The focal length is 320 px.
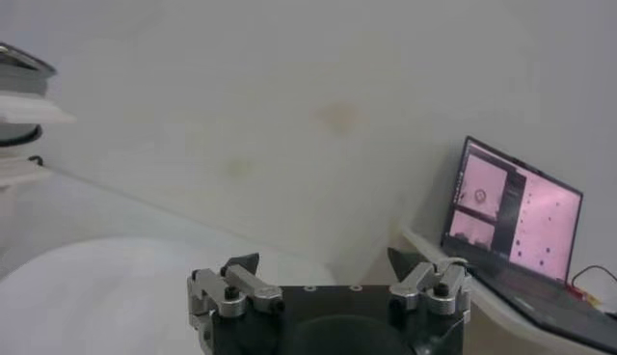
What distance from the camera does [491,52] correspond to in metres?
0.699

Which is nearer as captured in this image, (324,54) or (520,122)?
(324,54)

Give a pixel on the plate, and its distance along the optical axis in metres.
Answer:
(96, 288), 0.364 metres

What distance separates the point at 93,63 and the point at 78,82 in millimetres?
46

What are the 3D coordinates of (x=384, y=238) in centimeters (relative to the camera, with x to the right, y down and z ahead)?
(17.5, 13.2, 76.0)

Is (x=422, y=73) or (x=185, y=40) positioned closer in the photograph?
(x=185, y=40)

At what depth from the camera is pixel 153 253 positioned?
46.0 cm

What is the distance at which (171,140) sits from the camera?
63.8cm

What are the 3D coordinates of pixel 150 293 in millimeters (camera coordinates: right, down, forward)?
(-201, 139, 397)

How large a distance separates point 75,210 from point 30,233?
0.329ft

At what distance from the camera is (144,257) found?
1.461 ft

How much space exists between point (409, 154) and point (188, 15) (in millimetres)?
540

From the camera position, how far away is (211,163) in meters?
0.660

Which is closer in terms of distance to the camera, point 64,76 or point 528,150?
point 64,76

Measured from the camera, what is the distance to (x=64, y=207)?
506mm

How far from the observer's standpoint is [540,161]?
2.541ft

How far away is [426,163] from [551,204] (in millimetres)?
316

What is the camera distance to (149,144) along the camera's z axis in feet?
2.077
